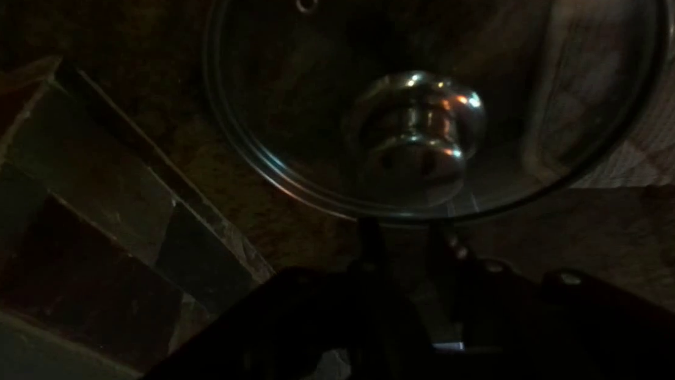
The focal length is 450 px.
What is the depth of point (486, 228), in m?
0.304
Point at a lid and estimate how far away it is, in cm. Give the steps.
Pixel: (432, 50)
Edges: (207, 102), (645, 102)
Apparent span = 645 - 207 = 438 px
Actual span ~ 20.1 cm
Depth = focal length * actual span / apparent span = 450 * 20.1 / 438 = 20.7 cm
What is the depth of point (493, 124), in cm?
22.0
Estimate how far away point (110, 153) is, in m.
0.232
